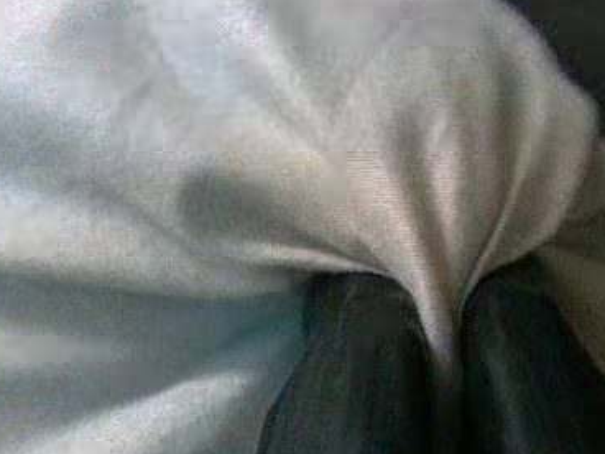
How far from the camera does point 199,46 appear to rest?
0.315ft

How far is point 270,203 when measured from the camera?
0.275ft

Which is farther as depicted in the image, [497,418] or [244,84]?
[244,84]

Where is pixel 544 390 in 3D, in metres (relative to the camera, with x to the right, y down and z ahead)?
(0.024, 0.016, 0.063)

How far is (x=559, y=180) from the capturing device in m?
0.087

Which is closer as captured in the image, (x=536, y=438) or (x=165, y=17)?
(x=536, y=438)

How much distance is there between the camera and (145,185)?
88 mm

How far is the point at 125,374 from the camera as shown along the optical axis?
3.55 inches

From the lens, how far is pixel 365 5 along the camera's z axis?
0.101 meters

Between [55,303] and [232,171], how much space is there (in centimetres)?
2.9

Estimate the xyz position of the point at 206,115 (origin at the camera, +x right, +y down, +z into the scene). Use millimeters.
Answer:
(-12, -14, 90)

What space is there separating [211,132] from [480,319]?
4.2 cm

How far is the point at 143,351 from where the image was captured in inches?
3.57

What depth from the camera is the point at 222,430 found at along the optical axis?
0.285 ft

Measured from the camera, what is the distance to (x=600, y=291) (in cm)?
11.1

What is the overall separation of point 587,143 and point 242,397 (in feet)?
0.197

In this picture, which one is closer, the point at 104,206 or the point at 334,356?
the point at 334,356

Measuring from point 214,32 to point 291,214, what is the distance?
0.031 meters

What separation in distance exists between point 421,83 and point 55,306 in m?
0.055

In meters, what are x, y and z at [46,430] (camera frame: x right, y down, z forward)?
(-0.032, 0.025, 0.088)

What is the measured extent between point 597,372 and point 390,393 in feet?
0.072
